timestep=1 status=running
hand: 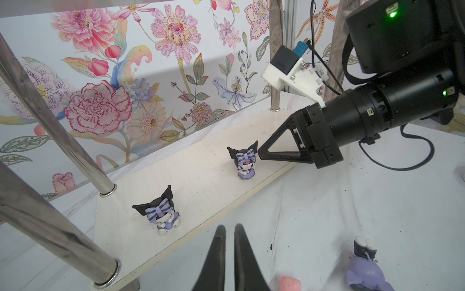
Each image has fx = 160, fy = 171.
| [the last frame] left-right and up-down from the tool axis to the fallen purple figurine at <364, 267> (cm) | right: 17.3; down: 13.9 |
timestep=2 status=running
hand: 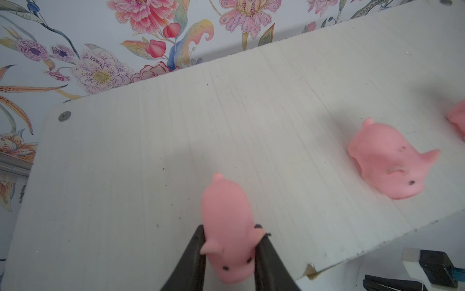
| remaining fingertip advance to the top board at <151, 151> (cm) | 6.3 |
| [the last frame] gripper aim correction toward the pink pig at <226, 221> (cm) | left: 0.1; up: 1.8 |
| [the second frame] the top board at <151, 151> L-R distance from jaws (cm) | left: 6.7 |
